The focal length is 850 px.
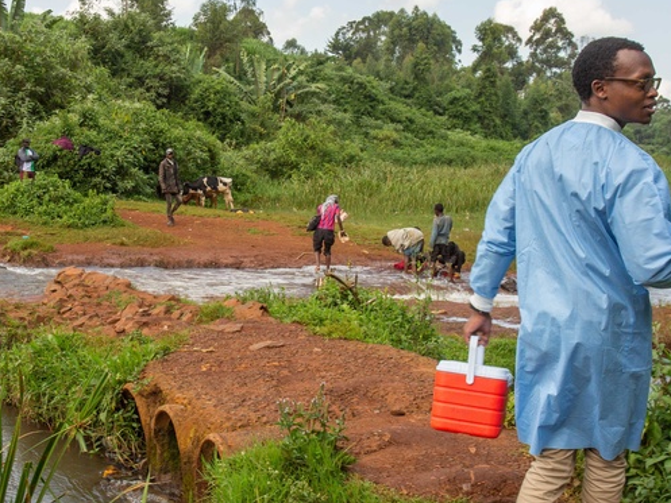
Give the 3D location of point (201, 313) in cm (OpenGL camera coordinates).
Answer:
(-119, -55, -748)

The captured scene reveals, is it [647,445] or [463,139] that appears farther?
[463,139]

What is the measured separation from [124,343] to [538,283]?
467 cm

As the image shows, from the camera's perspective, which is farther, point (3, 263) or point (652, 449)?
point (3, 263)

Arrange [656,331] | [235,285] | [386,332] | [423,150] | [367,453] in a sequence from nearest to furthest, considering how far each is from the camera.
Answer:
[367,453]
[386,332]
[656,331]
[235,285]
[423,150]

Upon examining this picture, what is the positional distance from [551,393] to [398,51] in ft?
212

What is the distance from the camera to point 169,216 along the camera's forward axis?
17.6 metres

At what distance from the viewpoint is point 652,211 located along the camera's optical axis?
8.27 ft

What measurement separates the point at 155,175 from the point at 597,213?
791 inches

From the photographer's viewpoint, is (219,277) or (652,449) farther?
(219,277)

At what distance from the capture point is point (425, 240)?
16.9 metres

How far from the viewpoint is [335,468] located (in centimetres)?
385

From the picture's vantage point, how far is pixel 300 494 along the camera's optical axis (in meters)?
3.58

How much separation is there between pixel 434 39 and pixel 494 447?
212 ft

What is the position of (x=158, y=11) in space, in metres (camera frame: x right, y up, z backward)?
(-7.82, 10.60, -37.14)

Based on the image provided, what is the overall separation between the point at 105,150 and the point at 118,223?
4.18 meters

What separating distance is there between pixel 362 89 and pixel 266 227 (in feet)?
81.3

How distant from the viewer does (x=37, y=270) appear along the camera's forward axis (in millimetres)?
13231

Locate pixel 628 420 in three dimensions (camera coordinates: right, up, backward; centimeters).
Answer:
(89, -52, -268)

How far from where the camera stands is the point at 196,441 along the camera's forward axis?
4.85 m

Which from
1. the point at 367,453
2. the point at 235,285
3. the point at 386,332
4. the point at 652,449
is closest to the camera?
the point at 652,449

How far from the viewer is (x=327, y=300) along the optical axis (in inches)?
314

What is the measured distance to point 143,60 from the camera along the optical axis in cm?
3111
